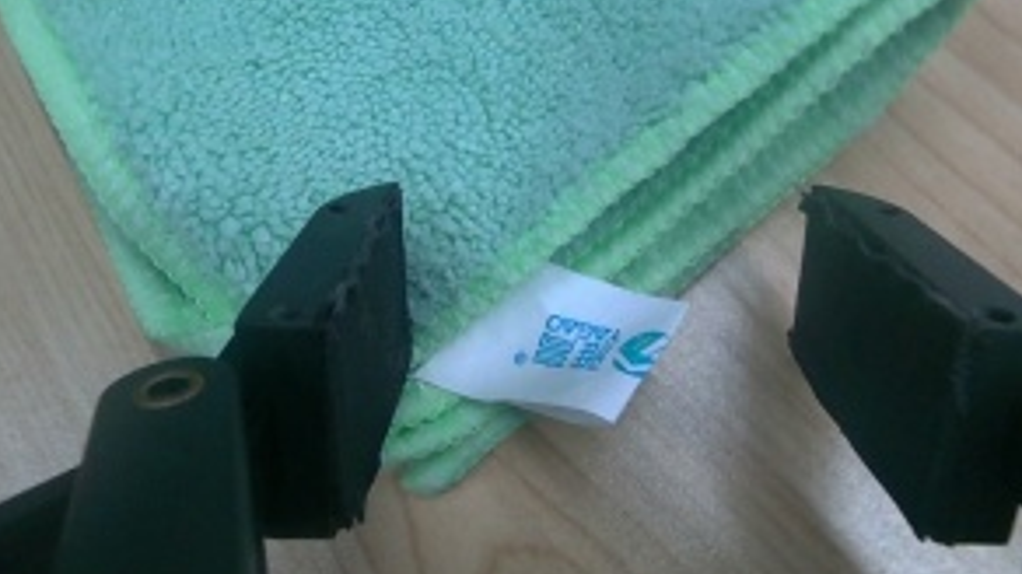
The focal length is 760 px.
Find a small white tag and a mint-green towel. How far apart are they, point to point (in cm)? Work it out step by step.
Small white tag: pixel (558, 355), depth ≈ 9.3 cm
Mint-green towel: pixel (561, 1), depth ≈ 9.7 cm
Gap in the image plane ≈ 4.4 cm
Depth gap = 9.7 − 9.3 = 0.4 cm
Total distance = √(gap in the image plane² + depth gap²) = √(4.4² + 0.4²) = 4.4 cm
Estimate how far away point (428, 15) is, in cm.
10.1
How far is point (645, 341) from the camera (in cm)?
8.9
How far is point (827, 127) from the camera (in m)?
0.109
